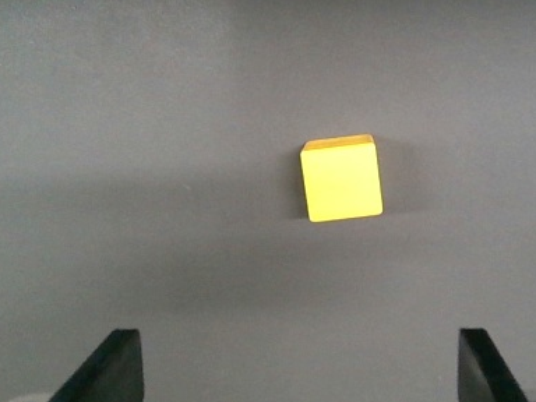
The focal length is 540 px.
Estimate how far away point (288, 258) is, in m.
0.423
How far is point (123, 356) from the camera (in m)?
0.140
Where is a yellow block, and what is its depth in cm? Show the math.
Position in the image: (341, 175)
Edge pixels: (304, 182), (378, 173)
Span in the image = sqrt((378 - 304)^2 + (182 - 173)^2) = 75 px
True span ≈ 4.9 cm
Depth = focal length * true span / span in the image = 540 * 4.9 / 75 = 35.3 cm
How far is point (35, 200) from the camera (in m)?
0.421
